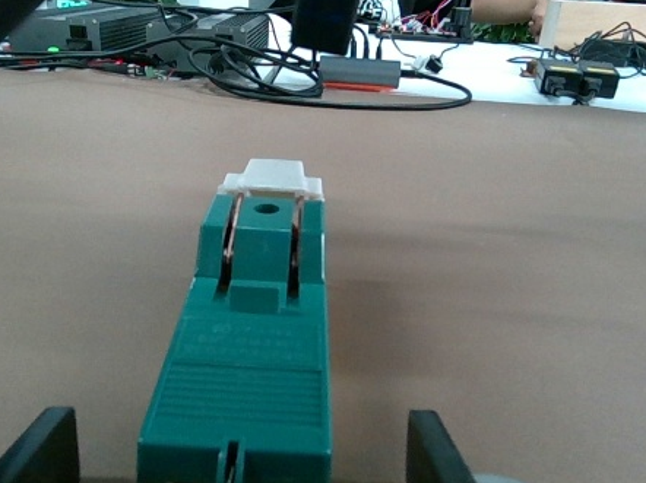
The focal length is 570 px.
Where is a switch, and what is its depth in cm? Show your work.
Pixel: (243, 361)
Endpoints: (170, 346), (327, 355)
Apparent span = sqrt((327 - 170)^2 + (355 - 346)^2) = 157 px
True span: about 4.2 cm
Distance from the camera = focal length * true span / apparent span = 570 * 4.2 / 157 = 15.2 cm
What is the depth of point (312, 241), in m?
0.184
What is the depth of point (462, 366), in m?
0.200
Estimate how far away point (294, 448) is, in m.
0.124
